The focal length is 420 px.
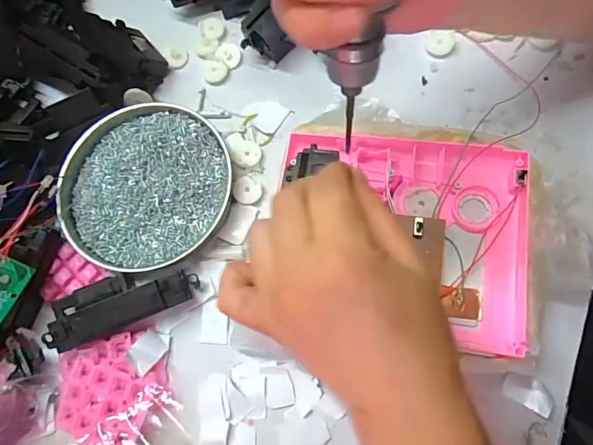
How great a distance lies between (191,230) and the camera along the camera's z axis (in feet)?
1.071

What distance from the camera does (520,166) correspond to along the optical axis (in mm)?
272

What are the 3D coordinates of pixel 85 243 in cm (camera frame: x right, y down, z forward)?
(-16.3, 1.7, 32.1)

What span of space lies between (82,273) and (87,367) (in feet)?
0.254

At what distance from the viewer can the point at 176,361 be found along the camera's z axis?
304 millimetres

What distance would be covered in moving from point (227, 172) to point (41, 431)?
226 millimetres

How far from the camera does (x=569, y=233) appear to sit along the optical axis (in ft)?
0.886

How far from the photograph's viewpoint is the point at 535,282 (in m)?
0.257

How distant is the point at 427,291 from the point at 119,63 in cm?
30.6

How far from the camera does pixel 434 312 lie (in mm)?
185

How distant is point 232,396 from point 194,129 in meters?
0.205

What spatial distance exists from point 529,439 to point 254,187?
0.846ft

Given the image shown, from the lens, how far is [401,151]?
0.968ft

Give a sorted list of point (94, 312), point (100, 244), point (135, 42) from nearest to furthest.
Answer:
point (94, 312), point (100, 244), point (135, 42)

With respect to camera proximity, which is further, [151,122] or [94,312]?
[151,122]

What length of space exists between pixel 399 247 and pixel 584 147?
22.2 centimetres

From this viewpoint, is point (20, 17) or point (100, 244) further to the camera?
point (20, 17)

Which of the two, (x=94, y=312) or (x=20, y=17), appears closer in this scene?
(x=94, y=312)

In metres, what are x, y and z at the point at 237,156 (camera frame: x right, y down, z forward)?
(-0.048, -0.054, 0.341)

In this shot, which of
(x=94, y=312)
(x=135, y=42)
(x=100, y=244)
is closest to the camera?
(x=94, y=312)

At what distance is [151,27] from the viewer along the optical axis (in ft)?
1.316

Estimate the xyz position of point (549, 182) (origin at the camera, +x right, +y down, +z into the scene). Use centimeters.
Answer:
(19.0, -3.0, 31.3)

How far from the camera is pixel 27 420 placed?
0.291 metres
